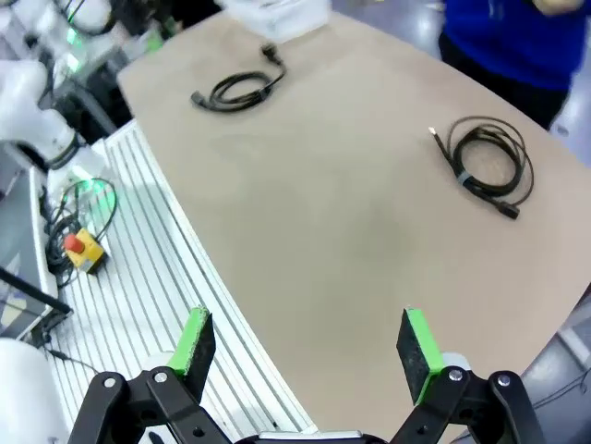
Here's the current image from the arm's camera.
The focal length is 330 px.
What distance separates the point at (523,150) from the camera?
44.0cm
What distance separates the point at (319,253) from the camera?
45.0cm
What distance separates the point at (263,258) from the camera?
46.3cm
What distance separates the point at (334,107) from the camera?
58.0cm
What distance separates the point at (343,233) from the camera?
45.7cm
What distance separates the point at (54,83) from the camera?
138.2cm
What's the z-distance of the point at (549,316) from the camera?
33.9cm
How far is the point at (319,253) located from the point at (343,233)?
4.4cm
